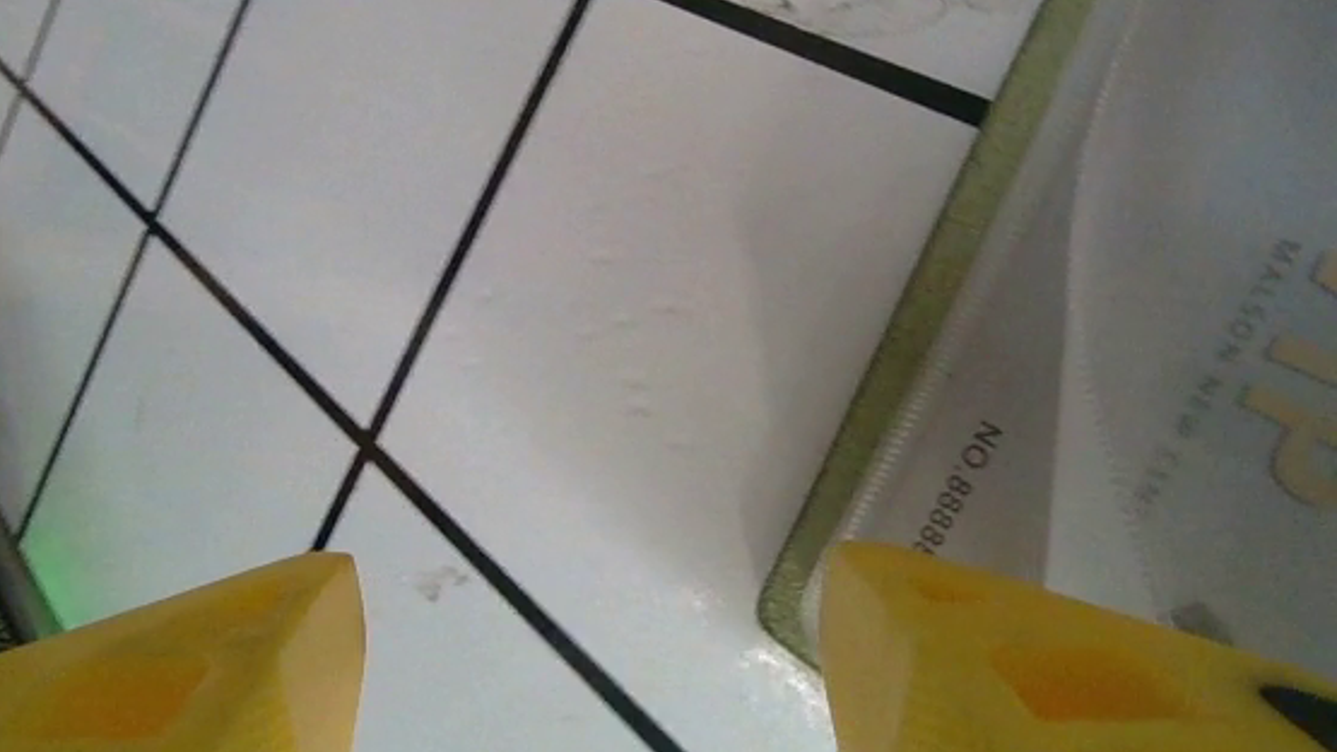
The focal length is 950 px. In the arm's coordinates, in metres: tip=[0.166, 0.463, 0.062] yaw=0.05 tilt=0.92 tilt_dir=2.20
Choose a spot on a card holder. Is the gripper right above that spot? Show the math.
Card holder: at (1145, 215)
Spot straight below the gripper: (794, 570)
Error right in the picture ≈ 0.049 m
Error up in the picture ≈ 0.039 m
Picture right, in the arm's axes = (cos(yaw), sin(yaw)) = (cos(0.05), sin(0.05)) = (0.999, 0.050)
Picture up, in the arm's axes = (-sin(yaw), cos(yaw)) = (-0.050, 0.999)
Move = error right × picture right + error up × picture up = 0.049 × (0.999, 0.050) + 0.039 × (-0.050, 0.999) = (0.047, 0.041) m
Goal = tip + move = (0.166, 0.463) + (0.047, 0.041) = (0.213, 0.504) m
Length of the move = √(0.047² + 0.041²) = 0.062 m
Lined up (within 0.02 m)? 0.062 ≥ 0.02, so no
